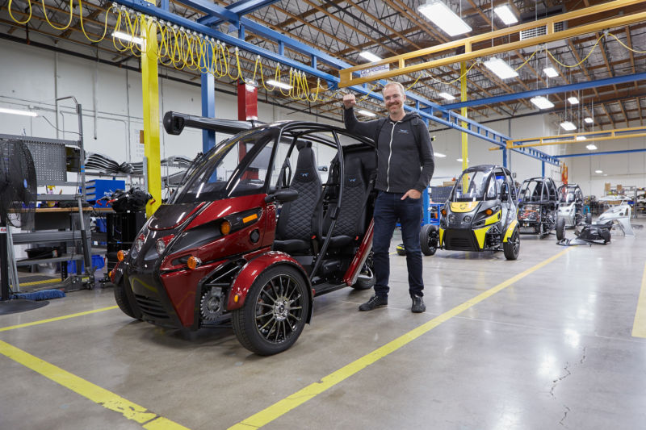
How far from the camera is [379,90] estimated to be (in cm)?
1550

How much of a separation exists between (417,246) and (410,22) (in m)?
11.1

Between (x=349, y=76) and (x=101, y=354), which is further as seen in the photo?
(x=349, y=76)

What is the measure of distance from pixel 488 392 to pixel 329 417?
87 centimetres

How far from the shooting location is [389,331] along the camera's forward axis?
3.21 m

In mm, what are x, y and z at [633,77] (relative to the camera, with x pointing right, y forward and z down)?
(8724, 11438, -3880)

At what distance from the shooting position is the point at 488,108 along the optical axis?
24203 mm

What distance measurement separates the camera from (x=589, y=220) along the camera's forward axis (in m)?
12.3

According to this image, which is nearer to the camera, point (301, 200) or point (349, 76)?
point (301, 200)

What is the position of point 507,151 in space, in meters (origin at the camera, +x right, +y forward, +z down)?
(11.58, 25.55, -4.00)

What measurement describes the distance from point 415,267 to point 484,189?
13.7 ft

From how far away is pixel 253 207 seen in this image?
291 centimetres

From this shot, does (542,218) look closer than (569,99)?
Yes

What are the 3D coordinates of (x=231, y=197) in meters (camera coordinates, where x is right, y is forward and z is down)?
(-0.65, 2.89, -0.13)

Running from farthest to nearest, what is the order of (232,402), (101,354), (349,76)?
1. (349,76)
2. (101,354)
3. (232,402)

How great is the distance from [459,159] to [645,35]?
43.7ft

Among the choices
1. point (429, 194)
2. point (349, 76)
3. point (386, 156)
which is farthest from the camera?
point (429, 194)

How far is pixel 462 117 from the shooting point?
14914 millimetres

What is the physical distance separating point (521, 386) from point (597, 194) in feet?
113

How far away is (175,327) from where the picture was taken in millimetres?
2613

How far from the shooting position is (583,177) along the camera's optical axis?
102ft

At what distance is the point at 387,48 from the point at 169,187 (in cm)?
917

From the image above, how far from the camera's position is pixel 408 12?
11227mm
